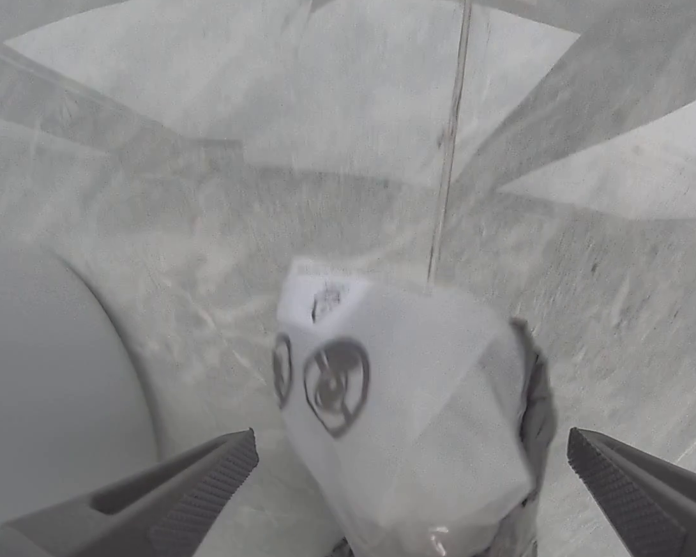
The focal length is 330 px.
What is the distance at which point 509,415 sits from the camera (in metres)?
0.069

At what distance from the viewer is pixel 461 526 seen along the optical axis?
0.197 feet

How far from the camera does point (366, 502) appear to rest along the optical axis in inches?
2.71

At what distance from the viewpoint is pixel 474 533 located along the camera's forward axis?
60mm

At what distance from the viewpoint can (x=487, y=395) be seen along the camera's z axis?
6.9 cm

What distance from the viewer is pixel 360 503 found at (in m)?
0.071

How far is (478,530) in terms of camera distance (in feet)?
0.197

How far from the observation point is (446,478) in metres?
0.063

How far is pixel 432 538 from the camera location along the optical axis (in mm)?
62
